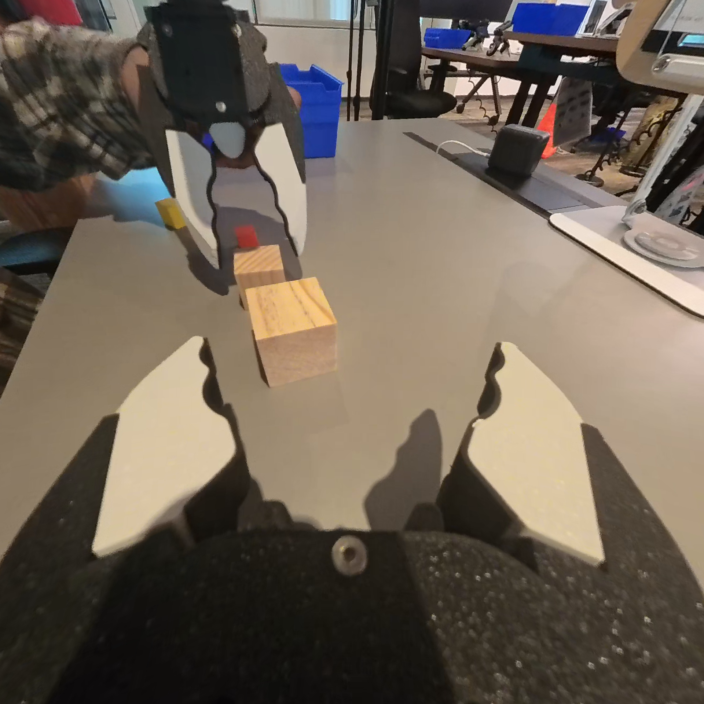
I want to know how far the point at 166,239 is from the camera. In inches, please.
roughly 13.2 in

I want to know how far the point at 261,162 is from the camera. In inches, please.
roughly 8.6 in

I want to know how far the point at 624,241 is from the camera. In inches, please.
roughly 14.7 in

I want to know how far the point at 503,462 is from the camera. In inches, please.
roughly 2.7 in

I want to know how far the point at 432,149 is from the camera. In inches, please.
roughly 23.4 in

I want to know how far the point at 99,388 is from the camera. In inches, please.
roughly 8.1 in

